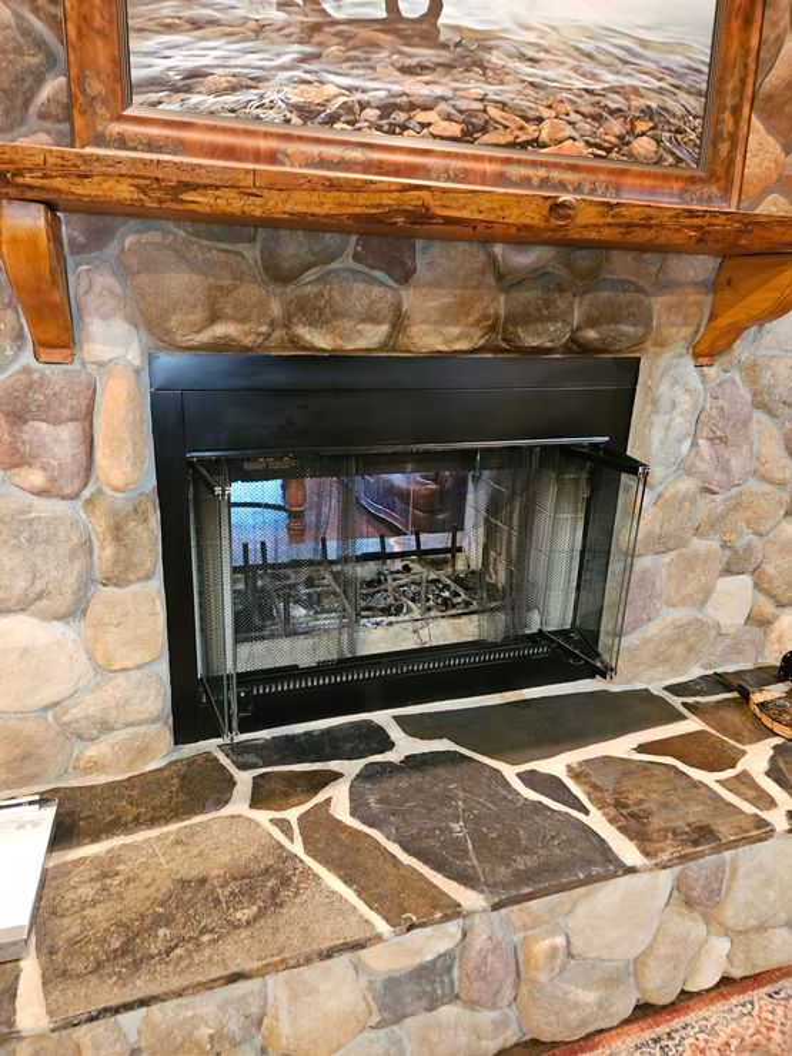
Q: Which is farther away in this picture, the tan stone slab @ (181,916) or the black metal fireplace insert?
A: Farther: the black metal fireplace insert
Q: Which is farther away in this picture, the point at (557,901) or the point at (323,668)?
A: Farther: the point at (323,668)
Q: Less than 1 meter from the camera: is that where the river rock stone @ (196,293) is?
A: No
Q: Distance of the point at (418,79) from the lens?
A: Its depth is about 1.88 meters.
